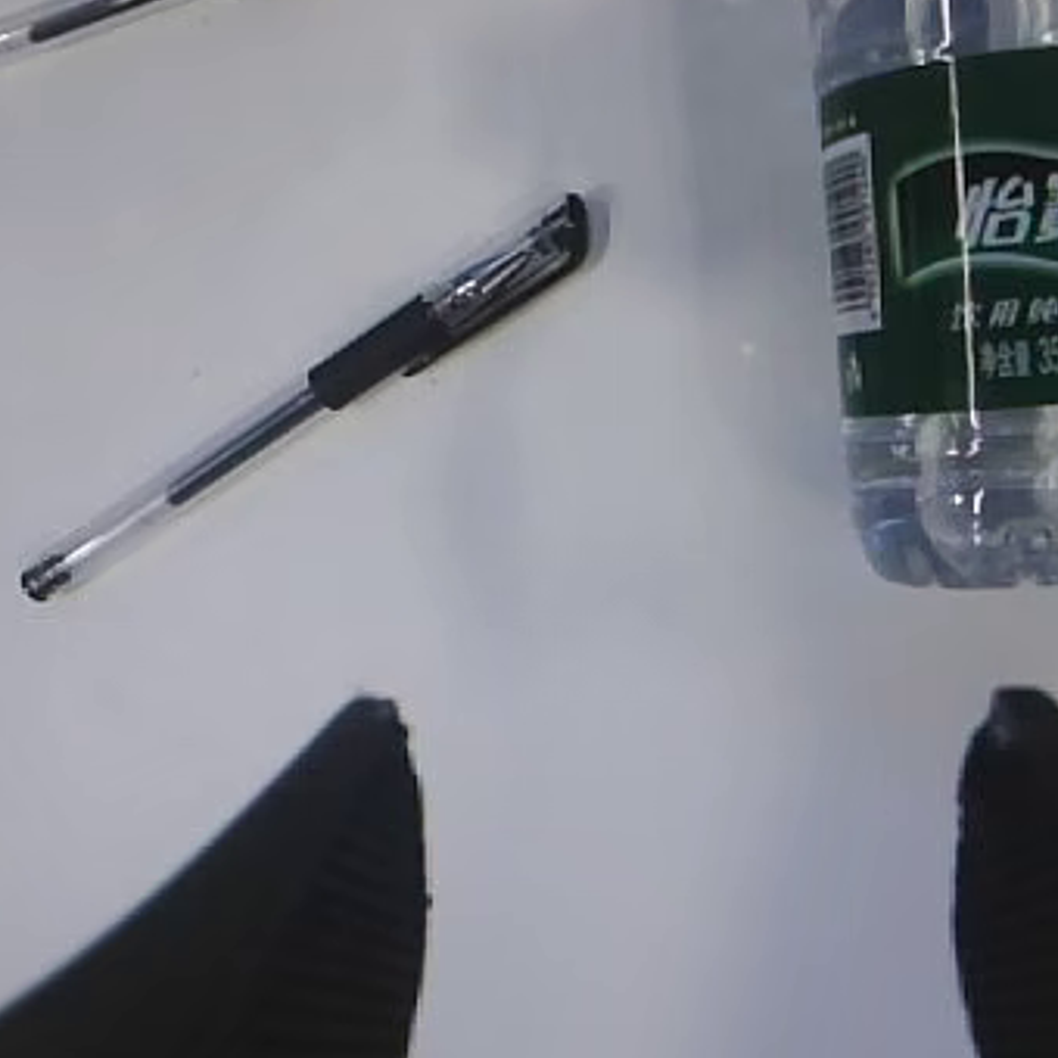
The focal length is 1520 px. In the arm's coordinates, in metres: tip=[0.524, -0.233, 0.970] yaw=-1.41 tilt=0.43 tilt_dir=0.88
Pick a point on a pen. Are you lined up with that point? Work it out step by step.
Pen: at (434, 322)
Spot straight below the gripper: (891, 502)
Gap right in the image ≈ -0.099 m
Gap up in the image ≈ 0.025 m
Image right, in the arm's axes = (cos(yaw), sin(yaw)) = (cos(-1.41), sin(-1.41)) = (0.160, -0.987)
Image up, in the arm's axes = (-sin(yaw), cos(yaw)) = (0.987, 0.160)
Move = gap right * image right + gap up * image up = -0.099 * (0.160, -0.987) + 0.025 * (0.987, 0.160) = (0.009, 0.102) m
Target = tip + move = (0.524, -0.233) + (0.009, 0.102) = (0.533, -0.131) m
Distance to move = sqrt(0.009^2 + 0.102^2) = 0.102 m
Lined up (within 0.02 m)? 0.102 >= 0.02, so no
